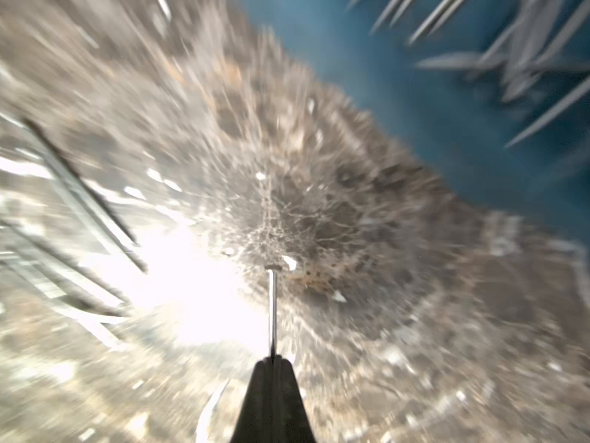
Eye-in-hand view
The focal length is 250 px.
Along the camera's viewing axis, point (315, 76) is 105 millimetres out.
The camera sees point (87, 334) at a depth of 124 millimetres.
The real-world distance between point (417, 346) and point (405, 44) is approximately 127 millimetres.
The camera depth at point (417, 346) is 132 millimetres.
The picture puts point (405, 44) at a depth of 101 millimetres.
